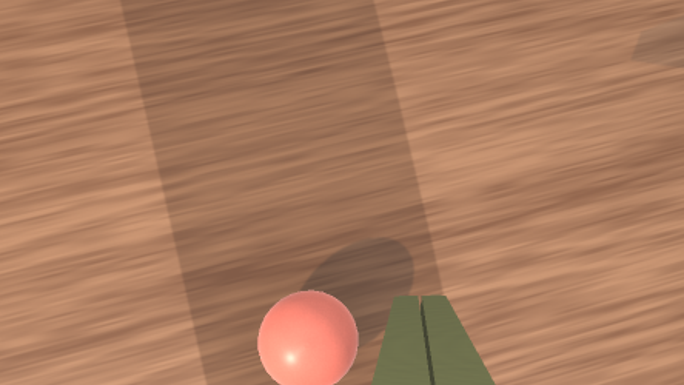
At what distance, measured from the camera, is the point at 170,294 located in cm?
25.6

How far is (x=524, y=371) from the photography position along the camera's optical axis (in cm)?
25.3

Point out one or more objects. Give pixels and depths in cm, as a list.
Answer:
- ball [308,341]: 21.5 cm

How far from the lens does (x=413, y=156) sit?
0.877 feet

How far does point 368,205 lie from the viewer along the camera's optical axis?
0.26 metres

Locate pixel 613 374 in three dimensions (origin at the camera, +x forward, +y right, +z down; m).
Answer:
(0.253, 0.123, 0.083)

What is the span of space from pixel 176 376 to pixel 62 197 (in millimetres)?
92

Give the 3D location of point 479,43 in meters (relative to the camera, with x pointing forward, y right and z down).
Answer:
(0.277, 0.067, -0.072)

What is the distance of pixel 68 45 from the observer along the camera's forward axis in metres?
0.27

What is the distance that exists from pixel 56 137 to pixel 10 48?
0.151 ft

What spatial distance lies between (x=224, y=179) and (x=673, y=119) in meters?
0.22

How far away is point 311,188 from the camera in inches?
10.40

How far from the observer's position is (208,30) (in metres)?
0.28

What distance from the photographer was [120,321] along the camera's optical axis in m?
0.25
